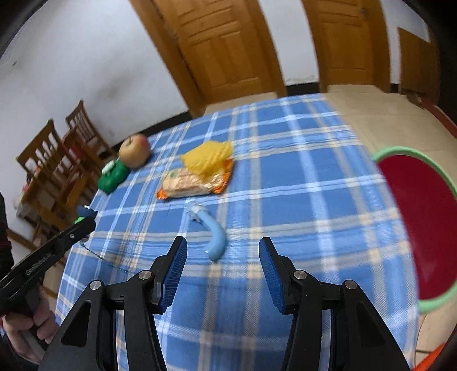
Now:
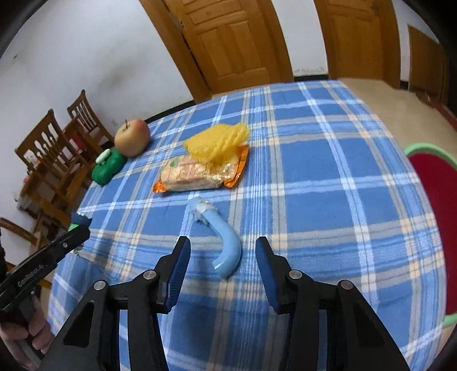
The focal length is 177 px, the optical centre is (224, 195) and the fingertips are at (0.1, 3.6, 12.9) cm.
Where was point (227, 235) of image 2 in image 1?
[215, 229]
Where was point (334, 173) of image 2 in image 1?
[302, 178]
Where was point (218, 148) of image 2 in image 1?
[208, 162]
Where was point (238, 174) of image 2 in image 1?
[224, 182]
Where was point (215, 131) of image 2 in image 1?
[206, 148]
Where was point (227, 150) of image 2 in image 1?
[216, 164]
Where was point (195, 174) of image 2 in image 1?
[190, 183]
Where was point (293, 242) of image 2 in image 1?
[265, 233]
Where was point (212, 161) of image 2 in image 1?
[204, 173]
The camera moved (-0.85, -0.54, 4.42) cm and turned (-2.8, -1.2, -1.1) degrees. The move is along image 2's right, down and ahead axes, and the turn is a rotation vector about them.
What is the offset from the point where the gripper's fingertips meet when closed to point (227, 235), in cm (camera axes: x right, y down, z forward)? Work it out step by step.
Match in image 1: (215, 229)
Lens distortion: small
Without the rotation = (215, 229) rotated by (2.8, 1.2, 1.1) degrees = (218, 220)
Disparity in y = 220 - 235 = -15 px
Pixels from centre = 220 - 195 = 25 px
Depth = (focal length * move down - pixels from centre * move ahead) / disparity = (177 * (-0.54) - 25 * 4.42) / (-15) = (-95.58 - 110.5) / (-15) = -206.08 / (-15) = 13.7 cm
Right of the camera = (x - centre x) * depth / focal length = (227 - 224) * 13.7 / 177 = 0.2 cm
Down from the camera = (y - centre y) * depth / focal length = (235 - 195) * 13.7 / 177 = 3.1 cm
From the fingertips = (right, down, depth) - fingertips = (0.2, 3.1, 13.7) - (0.1, 3.6, 12.9) = (0.1, -0.5, 0.8) cm
If I closed now, would that point be between the fingertips? maybe
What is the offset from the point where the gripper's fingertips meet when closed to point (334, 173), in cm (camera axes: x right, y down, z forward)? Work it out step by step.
Match in image 1: (302, 178)
Lens distortion: too large to triangulate
Depth ≈ 13.8 cm
Right of the camera ≈ 10.0 cm
Down from the camera ≈ -2.0 cm
From the fingertips = (right, down, depth) - fingertips = (10.0, -2.0, 13.8) - (0.1, 3.6, 12.9) = (9.9, -5.6, 0.9) cm
If I closed now, would that point be between the fingertips? no
